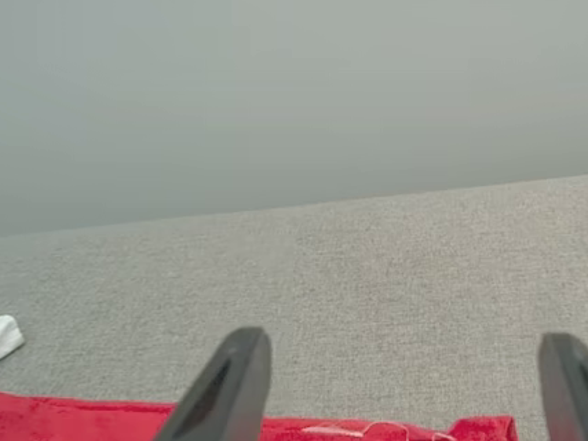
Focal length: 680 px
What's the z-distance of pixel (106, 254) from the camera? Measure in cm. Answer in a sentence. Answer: Its depth is about 48 centimetres.
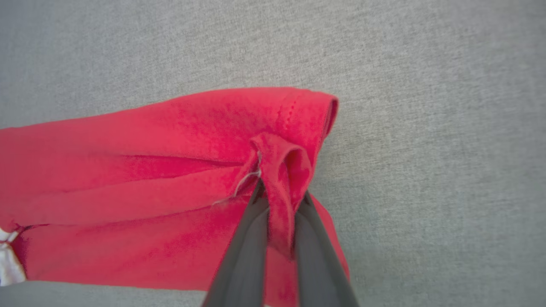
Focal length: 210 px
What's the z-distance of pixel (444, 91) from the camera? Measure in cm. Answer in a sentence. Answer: Its depth is about 11 centimetres.
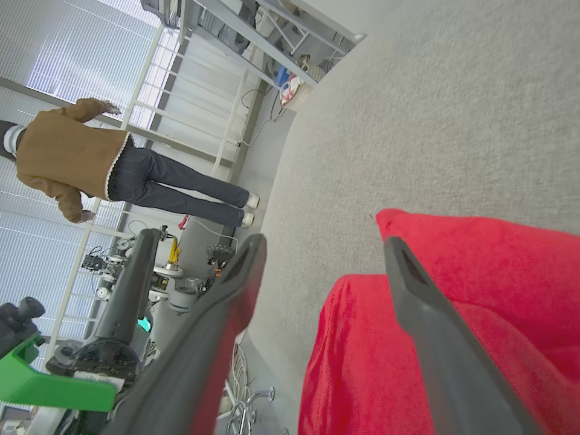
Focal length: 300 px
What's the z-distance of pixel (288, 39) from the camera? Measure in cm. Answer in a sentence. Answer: Its depth is about 258 centimetres.
